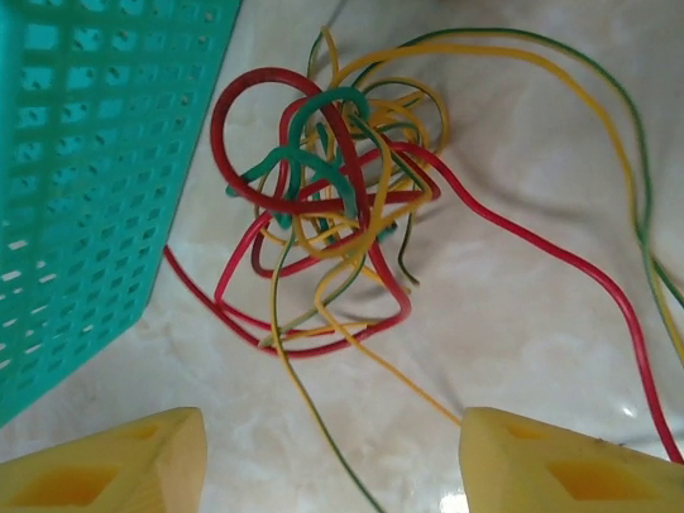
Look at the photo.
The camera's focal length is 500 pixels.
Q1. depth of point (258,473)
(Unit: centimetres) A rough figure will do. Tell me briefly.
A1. The z-distance from the camera to point (258,473) is 24 cm.

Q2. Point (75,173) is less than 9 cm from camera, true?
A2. no

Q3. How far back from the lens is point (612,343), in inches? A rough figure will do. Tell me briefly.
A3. Point (612,343) appears at a camera distance of 6 in.

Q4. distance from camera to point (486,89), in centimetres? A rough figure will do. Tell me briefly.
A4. The distance from the camera to point (486,89) is 15 cm.

